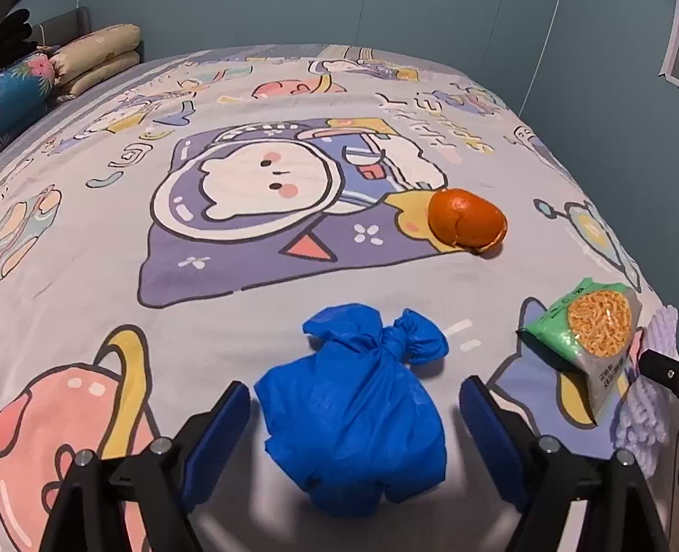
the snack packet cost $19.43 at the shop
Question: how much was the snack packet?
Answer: $19.43

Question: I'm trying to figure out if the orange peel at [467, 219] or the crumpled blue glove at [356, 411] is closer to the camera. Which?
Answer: The crumpled blue glove.

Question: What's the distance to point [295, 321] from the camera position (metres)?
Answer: Approx. 0.152 m.

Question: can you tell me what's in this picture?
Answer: a gripper is held over a bed with a cartoon-print sheet, with a knotted blue bundle, an orange fruit or peel, a small snack packet and a fuzzy pale purple item lying on it.

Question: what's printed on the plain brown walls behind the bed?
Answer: the walls are blue-green, not brown, and no print shows

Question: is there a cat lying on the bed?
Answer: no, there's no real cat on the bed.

